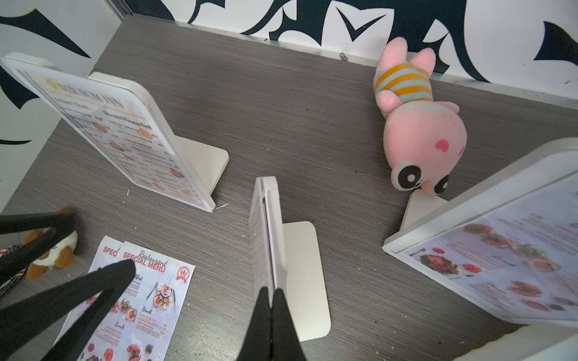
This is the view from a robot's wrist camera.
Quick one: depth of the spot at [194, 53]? About 451 millimetres.
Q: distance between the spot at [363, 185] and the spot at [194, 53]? About 441 millimetres.
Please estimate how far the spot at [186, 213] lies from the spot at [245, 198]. About 106 millimetres.
